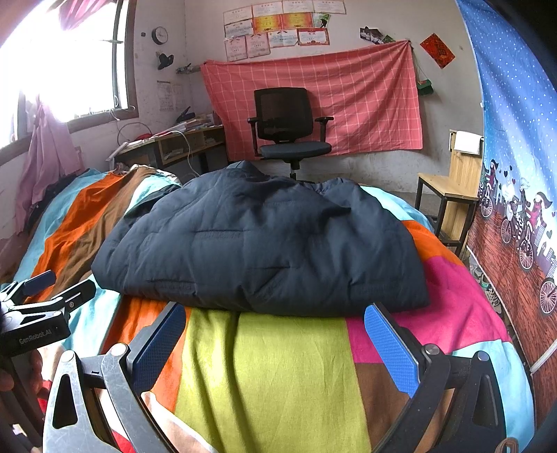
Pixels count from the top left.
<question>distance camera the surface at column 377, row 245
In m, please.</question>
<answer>0.226 meters.</answer>
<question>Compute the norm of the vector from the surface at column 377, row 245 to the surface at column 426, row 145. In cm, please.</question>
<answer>207.1 centimeters.</answer>
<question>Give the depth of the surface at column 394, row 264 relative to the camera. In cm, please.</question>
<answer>21.0 centimeters.</answer>
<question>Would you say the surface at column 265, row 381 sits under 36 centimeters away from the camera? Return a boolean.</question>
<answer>True</answer>
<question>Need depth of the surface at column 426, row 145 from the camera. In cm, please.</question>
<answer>151.1 centimeters.</answer>
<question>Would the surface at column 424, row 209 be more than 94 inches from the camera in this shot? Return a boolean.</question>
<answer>False</answer>
